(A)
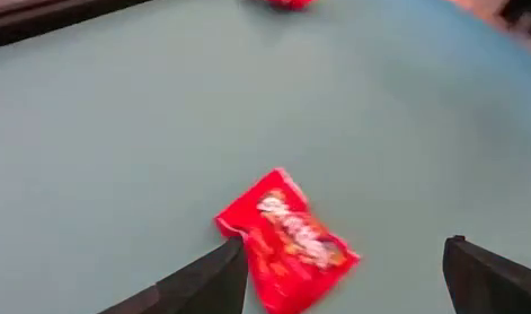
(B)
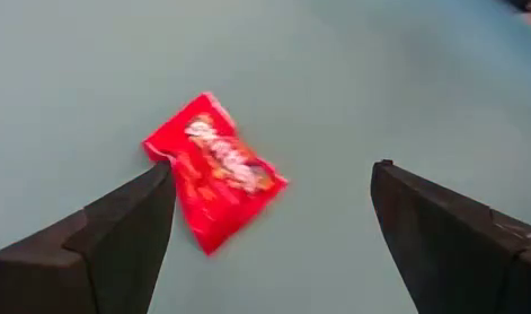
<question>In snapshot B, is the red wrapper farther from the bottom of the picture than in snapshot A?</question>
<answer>yes</answer>
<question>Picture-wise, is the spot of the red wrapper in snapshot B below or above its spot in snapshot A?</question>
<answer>above</answer>
